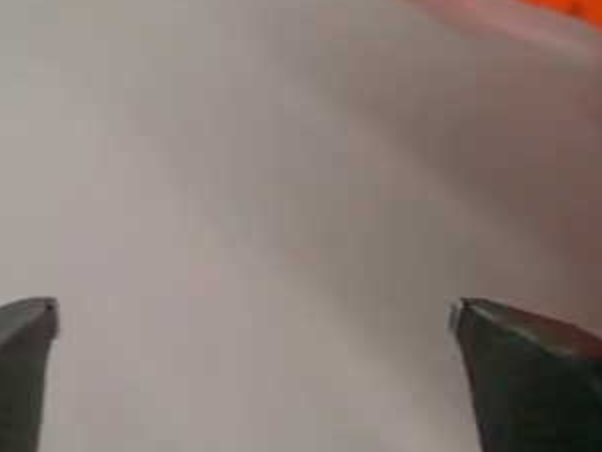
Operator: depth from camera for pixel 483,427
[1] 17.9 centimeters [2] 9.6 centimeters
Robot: 2
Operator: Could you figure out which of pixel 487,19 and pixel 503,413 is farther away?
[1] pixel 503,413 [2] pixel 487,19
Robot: 2
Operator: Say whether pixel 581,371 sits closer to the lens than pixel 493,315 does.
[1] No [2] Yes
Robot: 2
